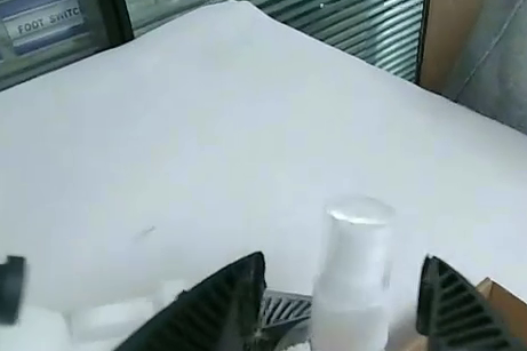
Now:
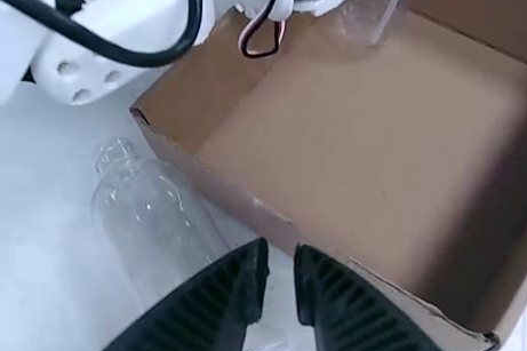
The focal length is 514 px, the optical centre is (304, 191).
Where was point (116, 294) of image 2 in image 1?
out of view
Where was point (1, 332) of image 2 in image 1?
out of view
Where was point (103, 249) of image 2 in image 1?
out of view
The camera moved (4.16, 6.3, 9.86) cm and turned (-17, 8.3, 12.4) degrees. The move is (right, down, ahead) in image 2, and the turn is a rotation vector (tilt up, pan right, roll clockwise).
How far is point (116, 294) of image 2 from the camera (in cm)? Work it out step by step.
Match in image 1: out of view, so can't triangulate
Depth by eye ~ 22.4 cm
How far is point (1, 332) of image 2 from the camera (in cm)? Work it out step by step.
Match in image 1: out of view, so can't triangulate
Depth by eye ~ 21.9 cm
